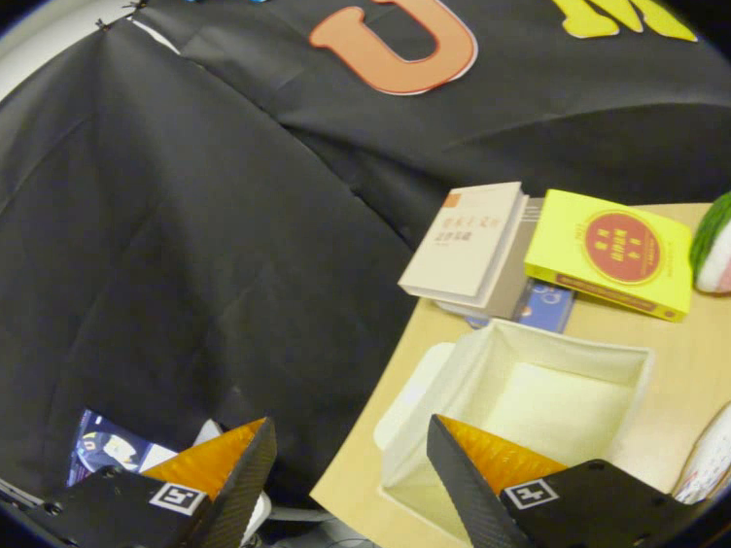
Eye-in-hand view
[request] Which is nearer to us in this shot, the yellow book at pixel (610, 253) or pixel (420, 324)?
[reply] the yellow book at pixel (610, 253)
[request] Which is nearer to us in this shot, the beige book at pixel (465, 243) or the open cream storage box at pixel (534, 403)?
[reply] the open cream storage box
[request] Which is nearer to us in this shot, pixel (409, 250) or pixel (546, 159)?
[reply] pixel (546, 159)
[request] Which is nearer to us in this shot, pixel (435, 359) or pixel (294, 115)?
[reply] pixel (435, 359)
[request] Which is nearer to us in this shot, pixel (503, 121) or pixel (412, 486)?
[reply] pixel (412, 486)
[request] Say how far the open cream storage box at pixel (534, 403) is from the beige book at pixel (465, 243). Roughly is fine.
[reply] 0.31 m
